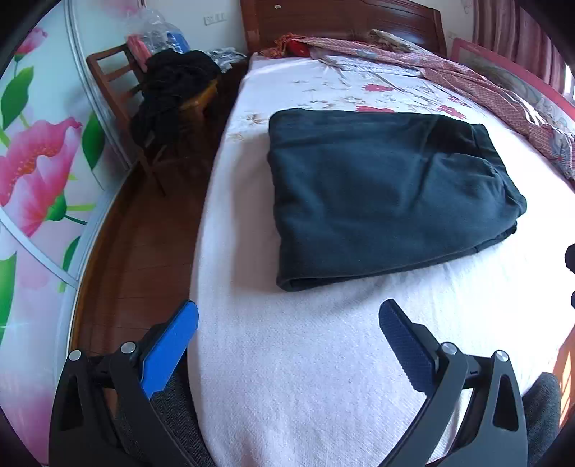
> Let me know the depth of the folded pants near x=381, y=190. Use centimeters.
About 17.4 cm.
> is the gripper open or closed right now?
the gripper is open, with a wide gap between its fingers.
> Is the separation between the bed near x=323, y=377 and the camera under 20 cm? Reply YES or NO.
YES
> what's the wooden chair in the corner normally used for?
sitting on
> how far apart the folded pants near x=381, y=190 and the bed near x=323, y=377
Use centimeters.
Estimated: 15.5 cm.
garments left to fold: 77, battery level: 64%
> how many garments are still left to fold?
there are 77 garments left to fold.
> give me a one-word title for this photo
bedroom
> Range to point x=164, y=296 in centimeters?
It's roughly 73.0 cm from the lens.
